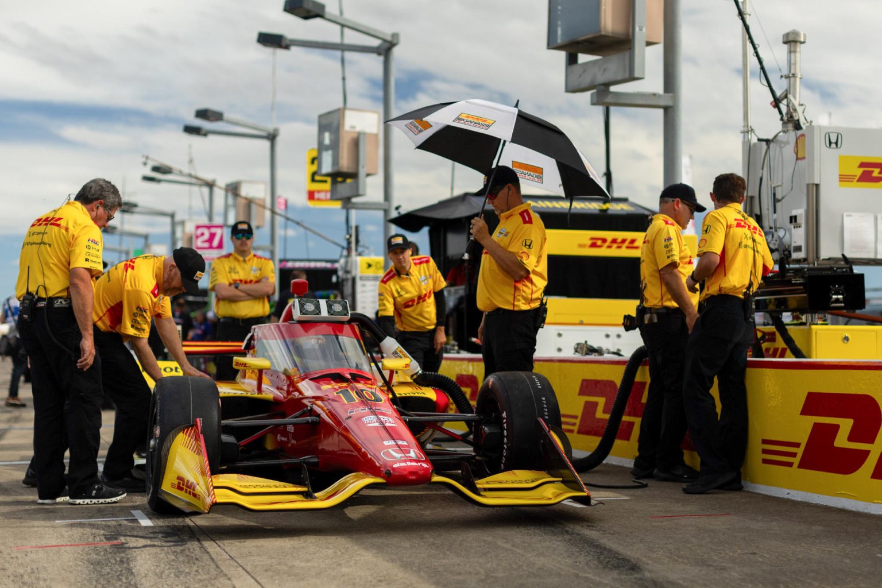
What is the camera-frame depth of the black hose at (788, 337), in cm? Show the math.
Edges: (773, 313), (800, 358)
Real size parallel to the image plane ≈ 42.6 cm
Apparent size = √((800 − 773)² + (358 − 313)²) = 52 px
Focal length ≈ 1040 px
Distance = focal length × real size ÷ apparent size = 1040 × 42.6 ÷ 52 = 852.0 cm
